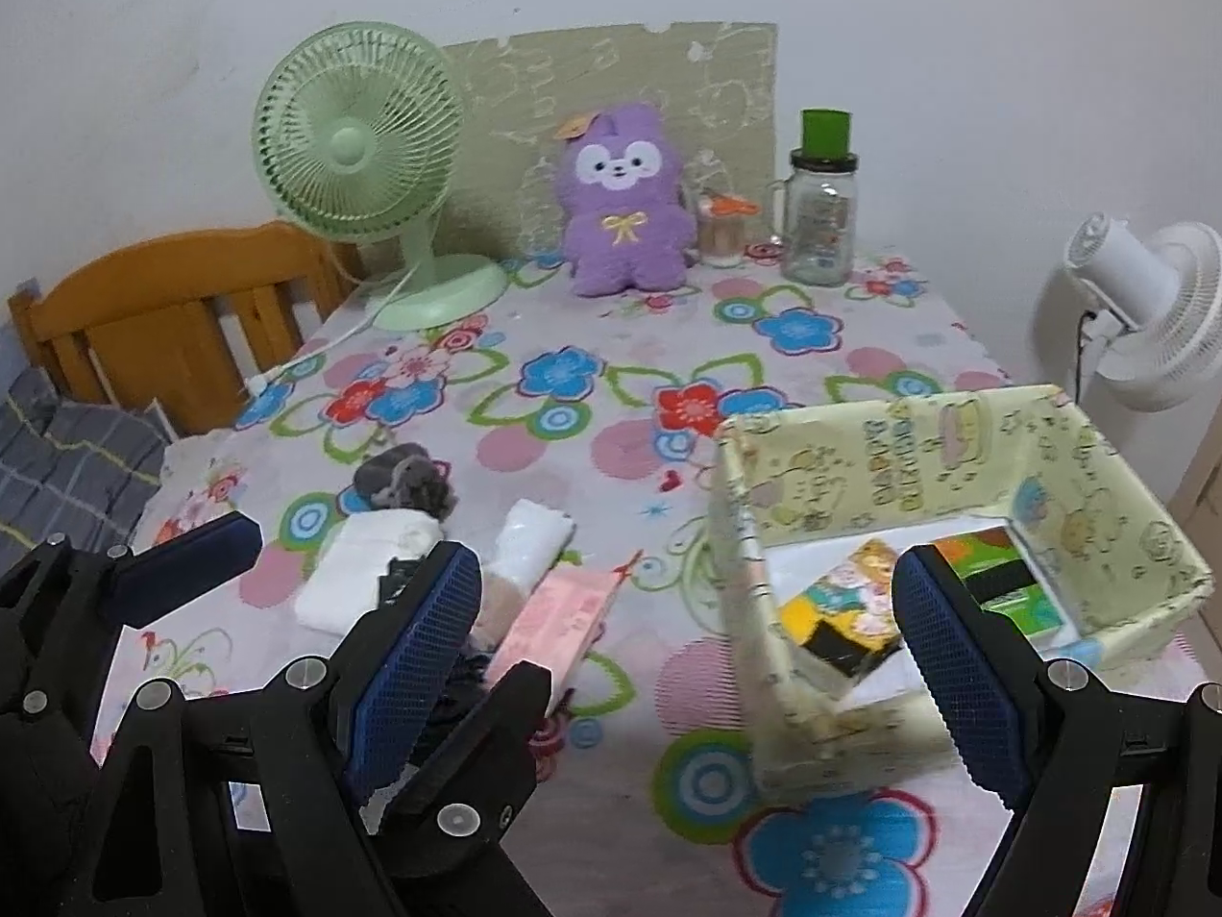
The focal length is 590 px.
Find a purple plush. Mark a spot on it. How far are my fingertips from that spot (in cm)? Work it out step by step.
Where the fingertips would meet: at (690, 555), depth: about 12.9 cm
Purple plush: at (618, 174), depth: about 58.8 cm
Ahead = object depth - fingertip depth = 58.8 - 12.9 = 45.9 cm
Right of the fingertips: about -7.1 cm
Down from the fingertips: about -26.4 cm
Straight-line distance = sqrt(ahead^2 + right^2 + down^2) = sqrt(45.9^2 + (-7.1)^2 + (-26.4)^2) = 53.4 cm
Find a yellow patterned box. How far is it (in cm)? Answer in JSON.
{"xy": [810, 473], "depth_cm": 28.5}
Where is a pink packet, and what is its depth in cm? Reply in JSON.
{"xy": [558, 621], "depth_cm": 28.0}
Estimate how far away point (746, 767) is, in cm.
22.1
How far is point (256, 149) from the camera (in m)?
0.41
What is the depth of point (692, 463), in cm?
39.3
